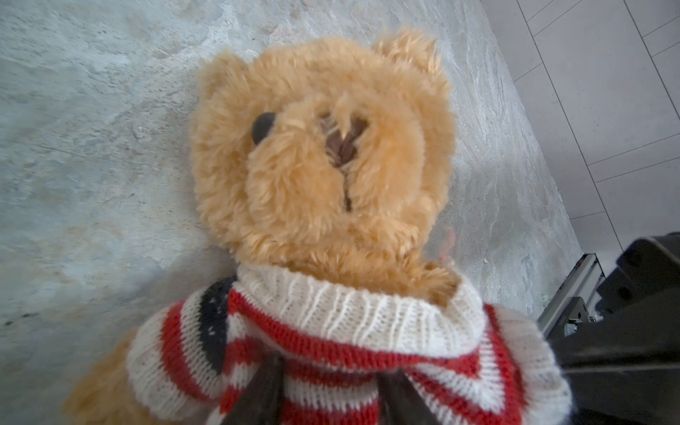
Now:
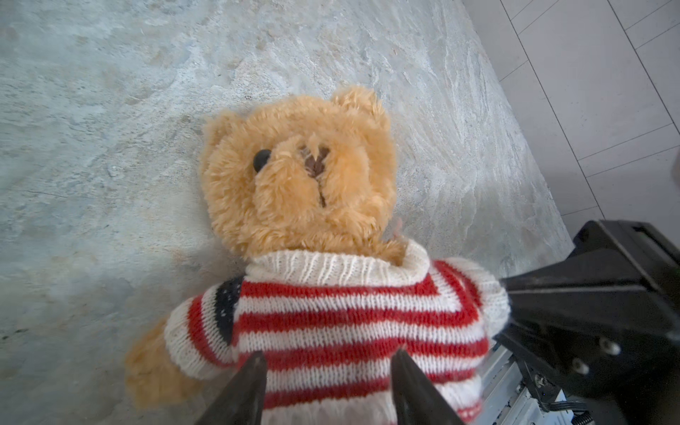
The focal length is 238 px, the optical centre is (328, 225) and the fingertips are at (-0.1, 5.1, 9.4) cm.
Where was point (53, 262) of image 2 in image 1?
[68, 233]
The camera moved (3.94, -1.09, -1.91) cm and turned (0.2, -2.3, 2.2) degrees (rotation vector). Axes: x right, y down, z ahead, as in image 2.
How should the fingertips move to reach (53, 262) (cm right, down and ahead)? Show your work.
In image 1: (68, 233)
Lens distortion: small
Corrected for the turn = (68, 233) rotated by (-0.2, 2.3, -2.2) degrees = (89, 243)
Parallax in x = 89 - 53 = 36 px
Pixels from centre = 89 - 328 = -239 px
Depth = (focal length * move right - pixels from centre * move ahead) / parallax = (238 * 3.94 - (-239) * (-1.91)) / 36 = (937.72 - 456.49) / 36 = 481.23 / 36 = 13.4 cm
Right of the camera ~ -15.6 cm
Down from the camera ~ 1.9 cm
From the fingertips = (right, down, depth) - fingertips = (-15.6, 1.9, 13.4) - (-0.1, 5.1, 9.4) = (-15.5, -3.2, 4.0) cm
Is that point where the fingertips would close? no
